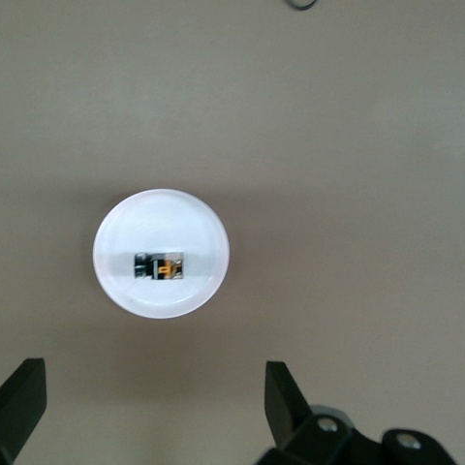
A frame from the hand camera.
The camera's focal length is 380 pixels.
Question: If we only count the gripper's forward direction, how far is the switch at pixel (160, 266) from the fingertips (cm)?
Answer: 33.5 cm

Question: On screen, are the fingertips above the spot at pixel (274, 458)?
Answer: Yes

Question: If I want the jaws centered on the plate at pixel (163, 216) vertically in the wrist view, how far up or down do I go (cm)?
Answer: Up by 4.3 cm

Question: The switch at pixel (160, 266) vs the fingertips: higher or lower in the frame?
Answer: Higher

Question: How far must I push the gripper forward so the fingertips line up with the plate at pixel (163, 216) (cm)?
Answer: 35.7 cm

